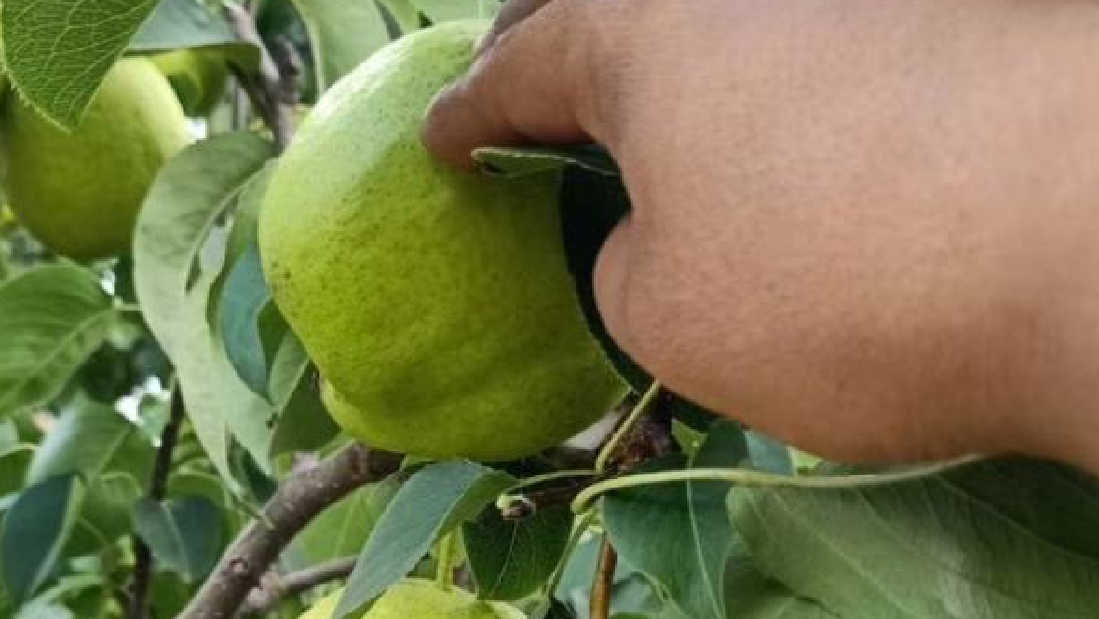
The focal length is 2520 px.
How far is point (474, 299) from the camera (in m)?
0.469
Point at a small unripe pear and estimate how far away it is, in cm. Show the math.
Position in the image: (427, 273)
Endpoints: (330, 90), (518, 455)
Span in the image = sqrt((518 - 330)**2 + (455 - 90)**2) = 411 px
Physical span ~ 7.7 cm
Distance from the camera = focal length * physical span / span in the image = 2520 * 7.7 / 411 = 47.2 cm
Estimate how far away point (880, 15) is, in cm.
34.2
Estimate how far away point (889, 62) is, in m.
0.338
